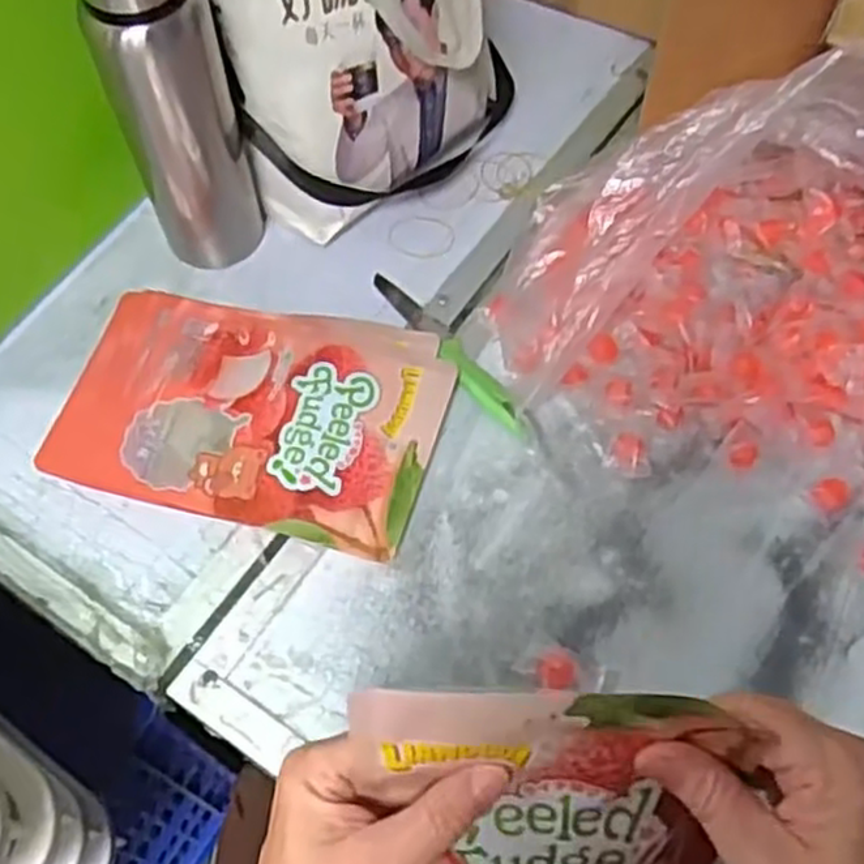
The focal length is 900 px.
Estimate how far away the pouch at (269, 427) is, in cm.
63.8
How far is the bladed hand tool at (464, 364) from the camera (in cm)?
66.0
